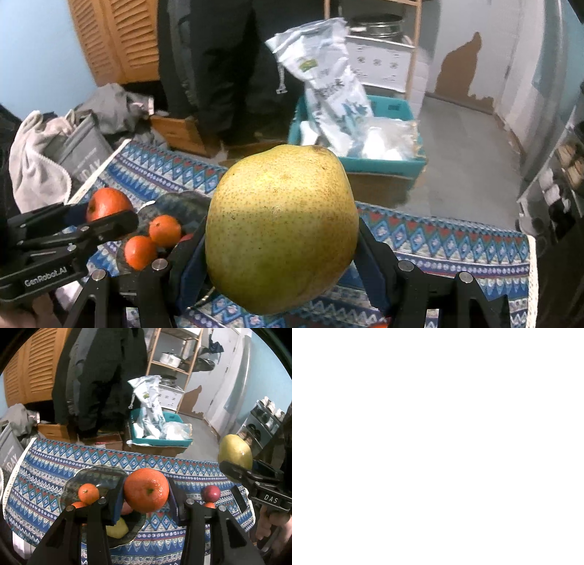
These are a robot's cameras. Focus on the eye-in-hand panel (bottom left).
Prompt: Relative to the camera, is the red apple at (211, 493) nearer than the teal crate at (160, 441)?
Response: Yes.

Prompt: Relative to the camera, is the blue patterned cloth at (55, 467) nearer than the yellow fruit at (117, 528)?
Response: No.

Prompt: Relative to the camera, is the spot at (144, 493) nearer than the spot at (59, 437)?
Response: Yes.

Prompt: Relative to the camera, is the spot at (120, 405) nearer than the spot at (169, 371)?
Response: Yes.

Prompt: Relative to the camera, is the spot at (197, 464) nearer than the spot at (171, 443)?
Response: Yes.

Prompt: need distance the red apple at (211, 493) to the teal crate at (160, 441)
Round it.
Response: I'd say 13 inches.

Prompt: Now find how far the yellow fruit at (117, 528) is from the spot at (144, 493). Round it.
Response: Estimated: 8 inches.

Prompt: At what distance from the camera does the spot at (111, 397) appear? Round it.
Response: Estimated at 21 inches.

